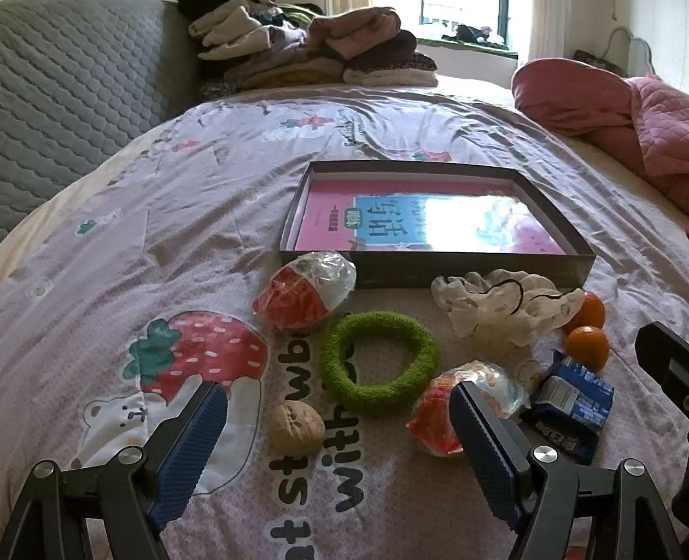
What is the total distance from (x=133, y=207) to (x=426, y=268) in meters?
0.404

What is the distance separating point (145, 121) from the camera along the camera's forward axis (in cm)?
84.0

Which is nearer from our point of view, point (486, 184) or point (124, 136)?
point (486, 184)

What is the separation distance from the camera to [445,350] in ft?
0.745

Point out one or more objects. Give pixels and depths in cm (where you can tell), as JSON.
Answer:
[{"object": "white scrunchie", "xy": [506, 311], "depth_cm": 19.6}, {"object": "walnut", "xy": [296, 426], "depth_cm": 16.8}, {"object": "grey quilted headboard", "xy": [35, 101]}, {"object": "pink book", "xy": [402, 221], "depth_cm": 36.0}, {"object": "green ring scrunchie", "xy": [380, 363]}, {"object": "blue snack packet", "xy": [571, 407], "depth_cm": 16.4}]

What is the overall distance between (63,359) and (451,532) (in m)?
0.308

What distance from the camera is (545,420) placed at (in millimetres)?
170

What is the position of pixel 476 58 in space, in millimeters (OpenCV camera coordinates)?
(1129, -1919, 2299)

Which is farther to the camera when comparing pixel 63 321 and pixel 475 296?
pixel 63 321

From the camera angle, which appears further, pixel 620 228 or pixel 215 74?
pixel 215 74

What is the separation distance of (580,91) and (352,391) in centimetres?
100.6

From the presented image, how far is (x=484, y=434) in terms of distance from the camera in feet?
0.271

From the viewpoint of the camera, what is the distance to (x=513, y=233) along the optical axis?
0.341 meters

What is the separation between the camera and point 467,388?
0.341ft

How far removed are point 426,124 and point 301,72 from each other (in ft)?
2.555

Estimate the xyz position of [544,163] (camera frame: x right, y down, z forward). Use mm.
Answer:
(375, -224, 530)

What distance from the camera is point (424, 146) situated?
56.6 cm

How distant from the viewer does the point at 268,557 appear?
0.130 metres
